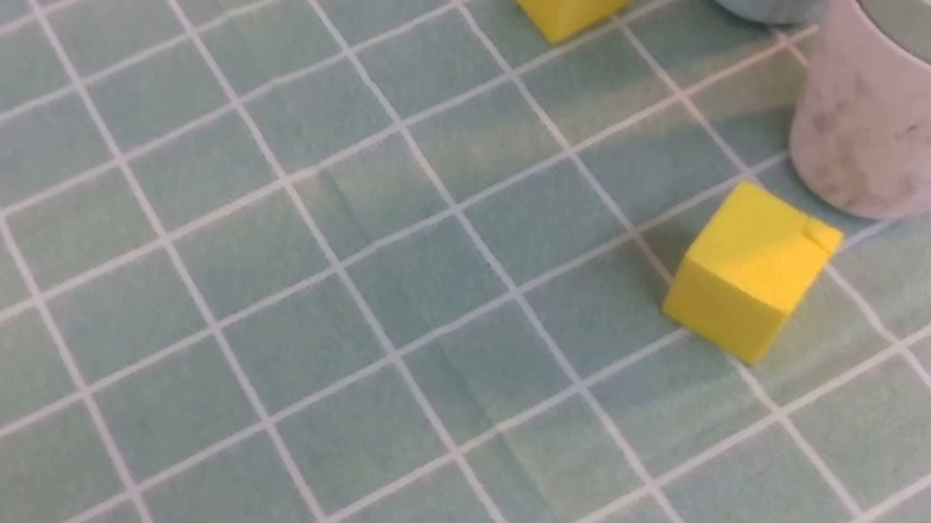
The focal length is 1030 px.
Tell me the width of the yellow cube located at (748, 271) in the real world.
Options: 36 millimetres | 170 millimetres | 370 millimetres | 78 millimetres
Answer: 36 millimetres
